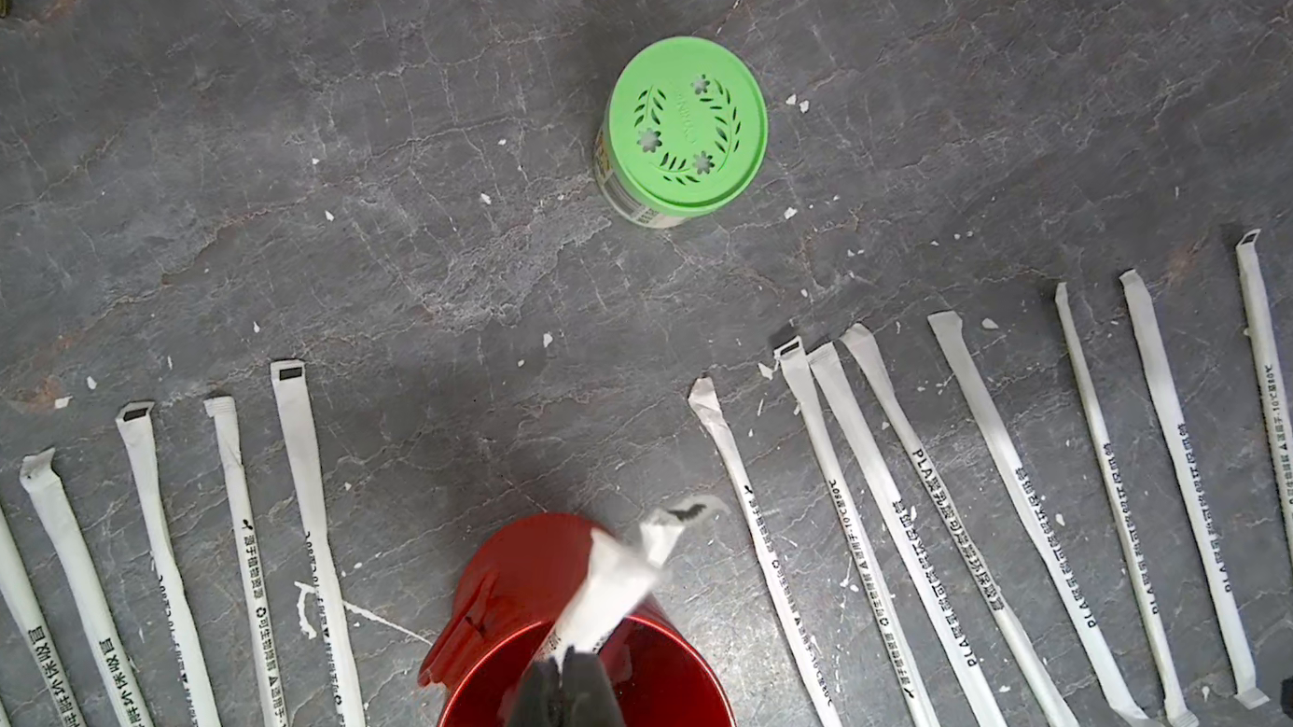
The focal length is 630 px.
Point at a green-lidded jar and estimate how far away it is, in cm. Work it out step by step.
Position in the image: (684, 131)
Opposite edges: (606, 111), (761, 160)
Size in the image = sqrt((761 - 606)**2 + (160 - 111)**2) = 163 px
Actual size ~ 6.7 cm
Depth = focal length * actual size / size in the image = 630 * 6.7 / 163 = 25.9 cm
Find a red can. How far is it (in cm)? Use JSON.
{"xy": [521, 578], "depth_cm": 22.4}
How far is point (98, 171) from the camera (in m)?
0.278
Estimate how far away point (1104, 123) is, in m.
0.339
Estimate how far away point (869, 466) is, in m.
0.315
